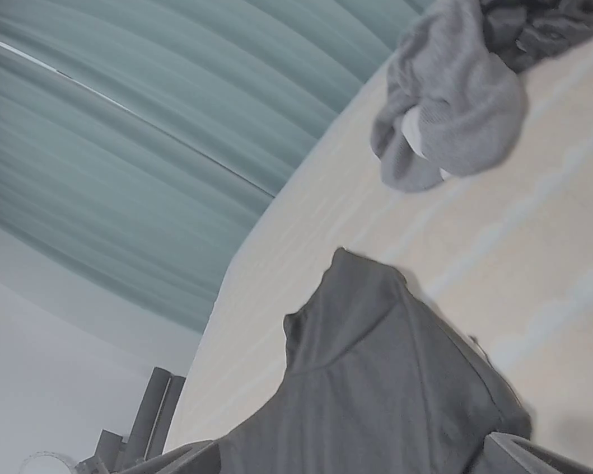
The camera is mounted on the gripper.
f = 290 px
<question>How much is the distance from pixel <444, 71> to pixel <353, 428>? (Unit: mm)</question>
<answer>308</answer>
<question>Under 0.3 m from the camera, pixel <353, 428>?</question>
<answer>Yes</answer>
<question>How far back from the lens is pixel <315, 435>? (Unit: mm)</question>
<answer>215</answer>
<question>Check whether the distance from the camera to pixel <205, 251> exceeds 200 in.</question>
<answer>No</answer>
